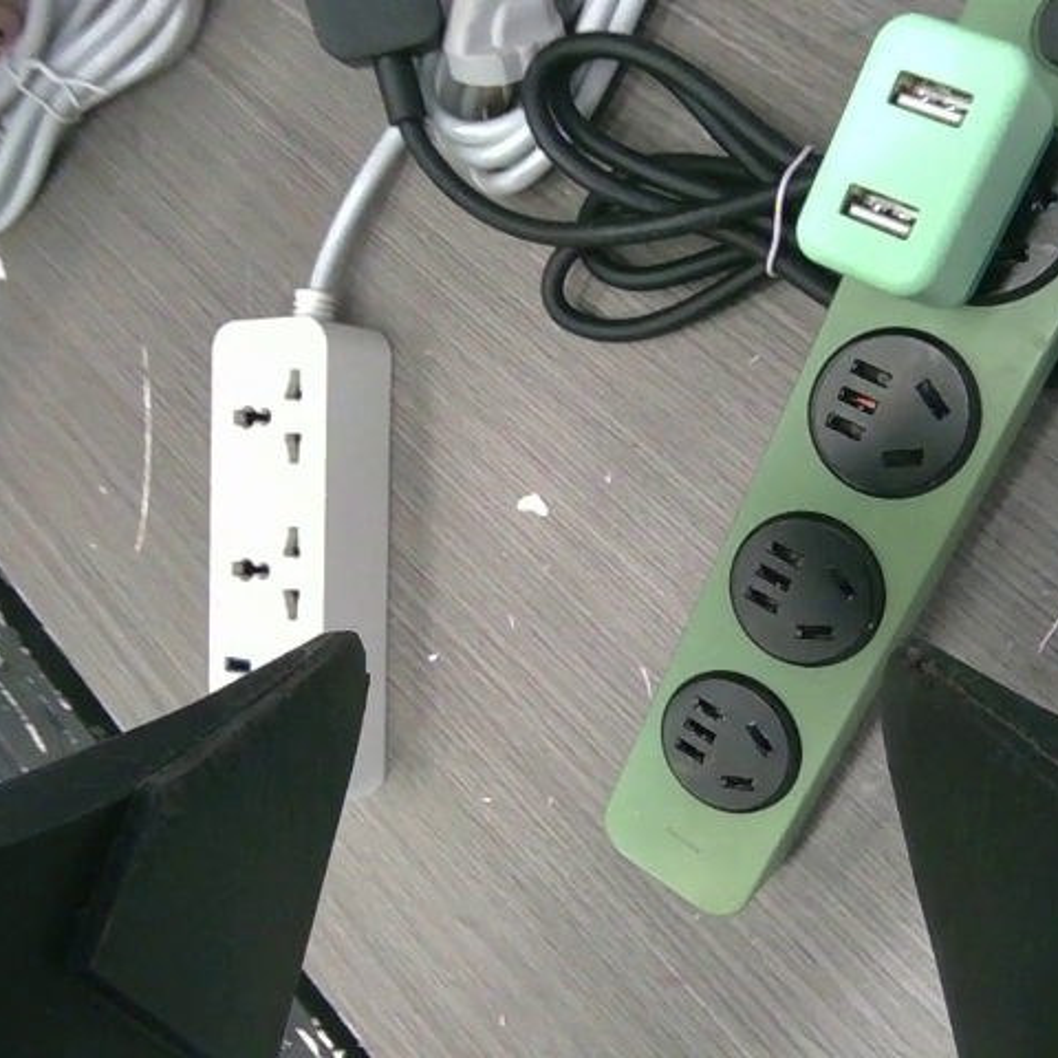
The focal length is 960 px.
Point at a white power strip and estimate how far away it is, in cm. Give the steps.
Pixel: (298, 369)
Edge pixels: (211, 556), (387, 558)
Span in the image = √((387 - 211)² + (558 - 556)²) = 176 px
Physical span ≈ 5.7 cm
Depth = focal length · physical span / span in the image = 960 · 5.7 / 176 = 31.1 cm
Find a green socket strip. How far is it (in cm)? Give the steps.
Pixel: (843, 534)
Edge pixels: (806, 367), (997, 468)
Span in the image = √((997 - 806)² + (468 - 367)²) = 216 px
Physical span ≈ 4.6 cm
Depth = focal length · physical span / span in the image = 960 · 4.6 / 216 = 20.4 cm
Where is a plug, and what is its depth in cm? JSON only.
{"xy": [946, 120], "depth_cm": 14.7}
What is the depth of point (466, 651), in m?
0.310
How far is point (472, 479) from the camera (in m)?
0.307
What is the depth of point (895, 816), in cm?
25.6
